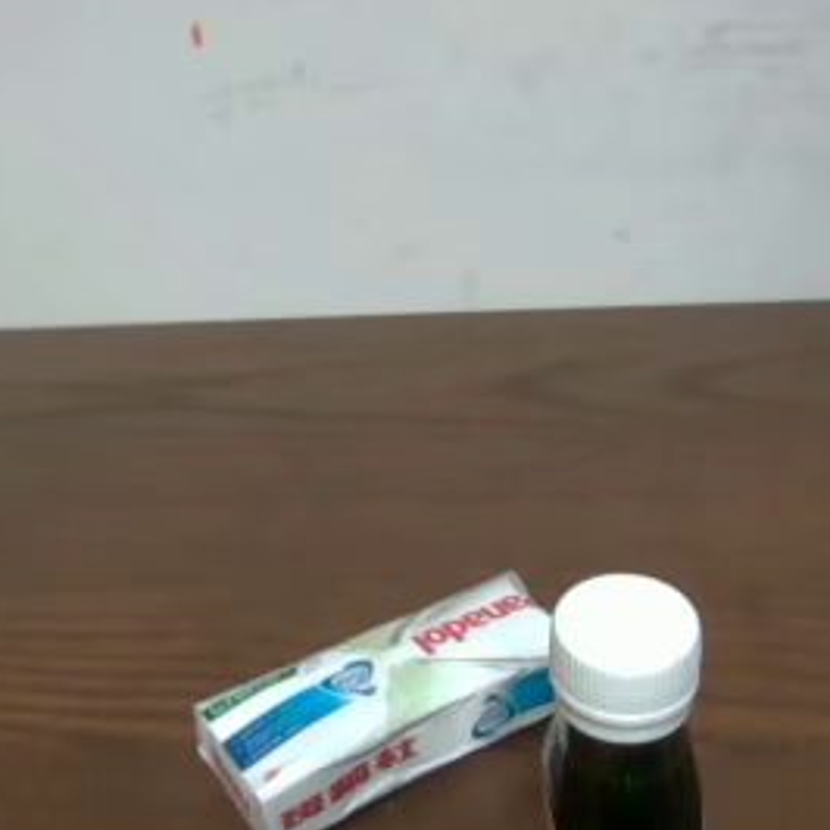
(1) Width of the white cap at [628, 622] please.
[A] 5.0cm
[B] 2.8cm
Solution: B
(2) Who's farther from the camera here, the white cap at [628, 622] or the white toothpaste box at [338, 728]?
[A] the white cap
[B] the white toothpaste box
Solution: B
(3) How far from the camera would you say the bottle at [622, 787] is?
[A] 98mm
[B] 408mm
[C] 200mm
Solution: C
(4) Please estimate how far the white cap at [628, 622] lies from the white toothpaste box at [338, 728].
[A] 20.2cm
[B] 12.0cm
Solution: B
